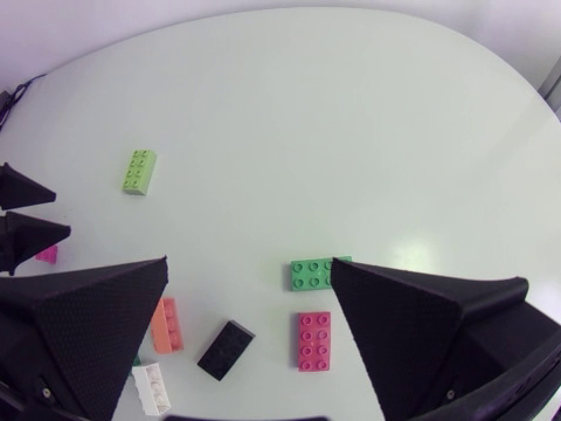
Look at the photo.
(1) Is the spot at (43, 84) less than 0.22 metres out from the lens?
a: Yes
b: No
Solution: b
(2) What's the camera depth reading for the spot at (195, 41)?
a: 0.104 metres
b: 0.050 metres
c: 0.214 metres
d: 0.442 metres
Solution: d
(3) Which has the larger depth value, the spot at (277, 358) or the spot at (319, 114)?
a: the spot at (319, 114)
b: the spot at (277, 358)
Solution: a
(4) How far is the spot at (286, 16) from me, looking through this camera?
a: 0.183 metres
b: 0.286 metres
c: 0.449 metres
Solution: c
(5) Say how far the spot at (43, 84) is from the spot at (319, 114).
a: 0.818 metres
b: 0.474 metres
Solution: a
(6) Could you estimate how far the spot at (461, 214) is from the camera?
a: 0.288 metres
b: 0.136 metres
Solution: a
